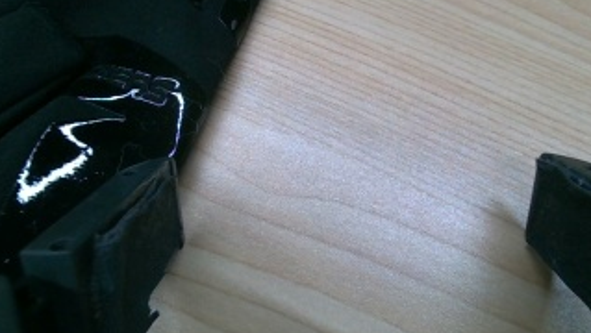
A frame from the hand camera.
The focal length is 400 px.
closer one? point (215, 15) / point (490, 261)
Answer: point (490, 261)
Which is closest to the camera between point (386, 12) and point (121, 74)?
Answer: point (121, 74)
Point (173, 12) closer than 7 cm to the lens?
Answer: nope
Determine the distance from point (215, 15) to point (139, 121).
Answer: 4.1 cm
is the camera less than 6 cm away from point (139, 121)
Answer: nope
What's the depth to point (236, 78)?
Answer: 12.3 cm
Estimate, in the real 3D scene, the distance from point (236, 78) to point (386, 12).
Answer: 5.6 cm
